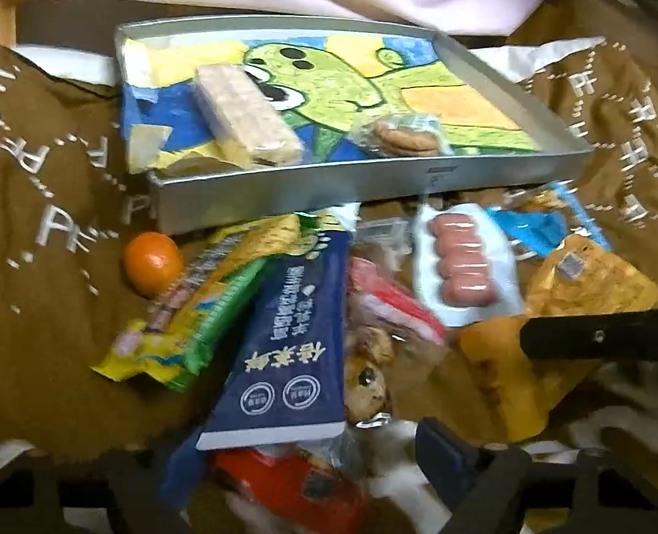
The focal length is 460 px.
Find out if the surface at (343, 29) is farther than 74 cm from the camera No
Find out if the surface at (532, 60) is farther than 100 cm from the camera No
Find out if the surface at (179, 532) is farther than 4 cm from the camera Yes
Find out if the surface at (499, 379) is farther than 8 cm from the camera Yes
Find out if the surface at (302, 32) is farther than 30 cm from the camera Yes
